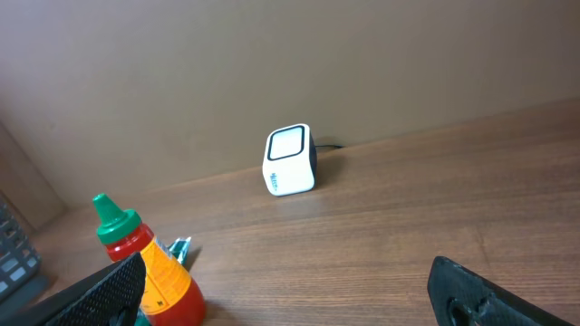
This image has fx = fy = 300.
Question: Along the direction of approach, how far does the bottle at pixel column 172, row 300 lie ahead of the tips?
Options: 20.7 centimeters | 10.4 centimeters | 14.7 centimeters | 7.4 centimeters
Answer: 14.7 centimeters

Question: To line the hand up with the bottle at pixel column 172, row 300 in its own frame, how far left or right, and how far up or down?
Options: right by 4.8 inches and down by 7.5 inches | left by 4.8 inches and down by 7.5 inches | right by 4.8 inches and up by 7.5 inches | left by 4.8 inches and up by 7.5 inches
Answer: left by 4.8 inches and down by 7.5 inches

